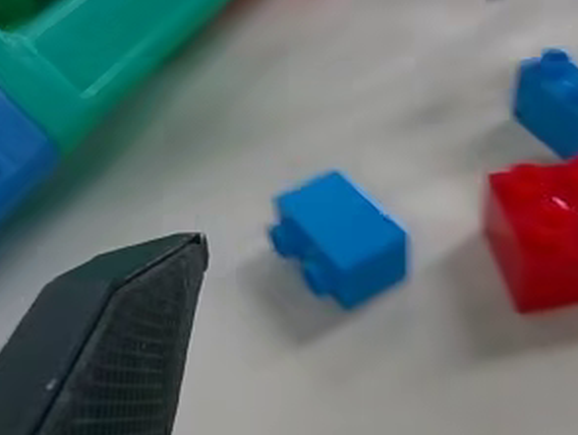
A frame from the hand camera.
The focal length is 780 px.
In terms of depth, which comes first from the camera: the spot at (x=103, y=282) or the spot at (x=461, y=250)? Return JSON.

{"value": "spot at (x=103, y=282)"}

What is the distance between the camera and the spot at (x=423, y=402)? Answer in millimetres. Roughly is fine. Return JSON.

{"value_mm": 168}

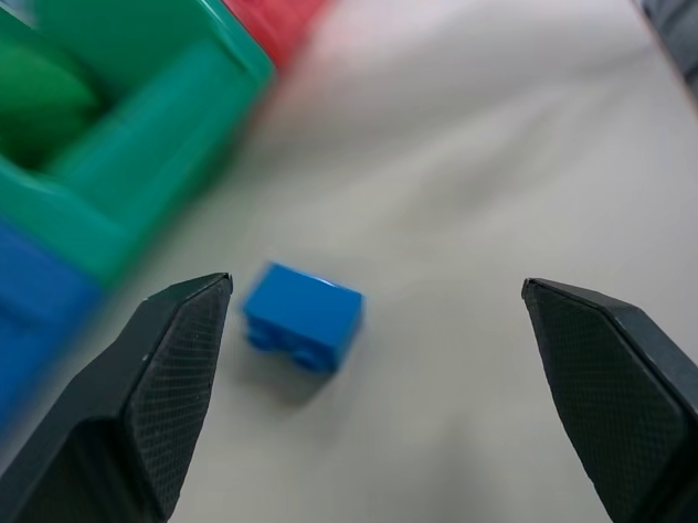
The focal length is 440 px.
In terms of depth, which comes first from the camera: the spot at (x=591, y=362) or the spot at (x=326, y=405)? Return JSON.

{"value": "spot at (x=591, y=362)"}

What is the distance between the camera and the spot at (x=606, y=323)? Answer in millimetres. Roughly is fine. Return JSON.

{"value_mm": 72}

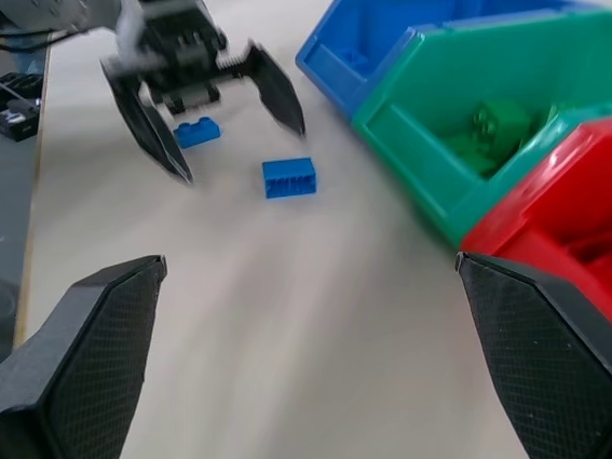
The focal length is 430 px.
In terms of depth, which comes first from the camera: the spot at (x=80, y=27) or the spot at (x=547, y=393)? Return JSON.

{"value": "spot at (x=547, y=393)"}

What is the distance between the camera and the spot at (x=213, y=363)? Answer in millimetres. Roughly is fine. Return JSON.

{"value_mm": 179}

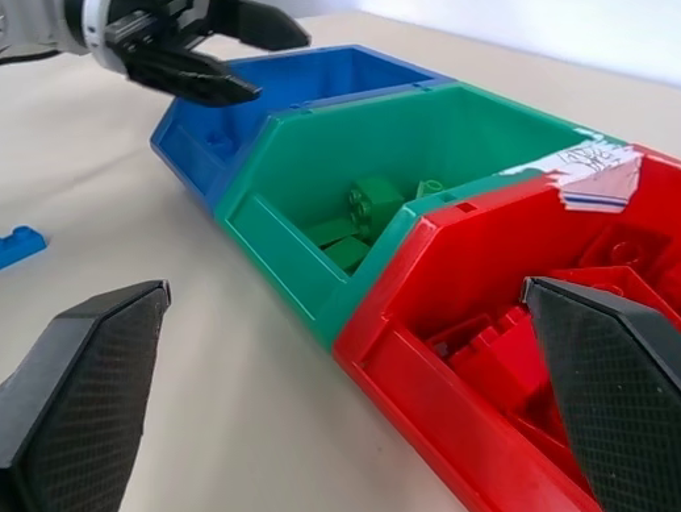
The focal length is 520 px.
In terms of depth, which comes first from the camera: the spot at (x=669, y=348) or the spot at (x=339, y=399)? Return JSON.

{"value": "spot at (x=669, y=348)"}

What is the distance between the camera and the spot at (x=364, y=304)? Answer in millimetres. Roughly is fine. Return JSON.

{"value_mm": 202}

